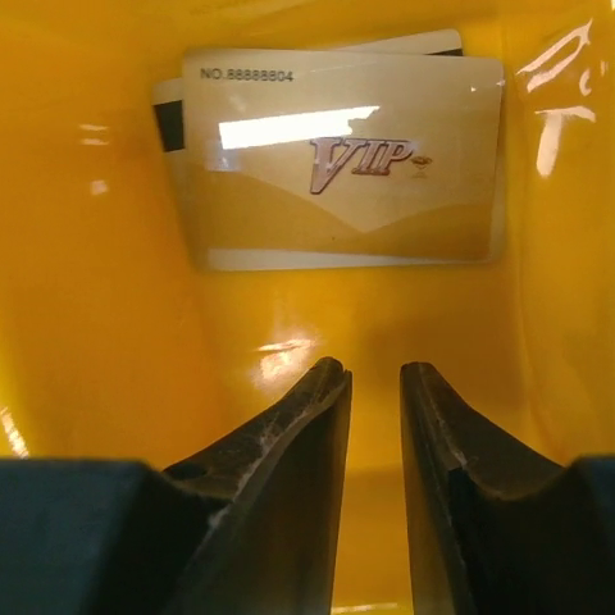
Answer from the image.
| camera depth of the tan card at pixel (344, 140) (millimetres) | 152 |
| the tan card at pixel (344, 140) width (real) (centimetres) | 5 |
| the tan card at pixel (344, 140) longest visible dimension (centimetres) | 8 |
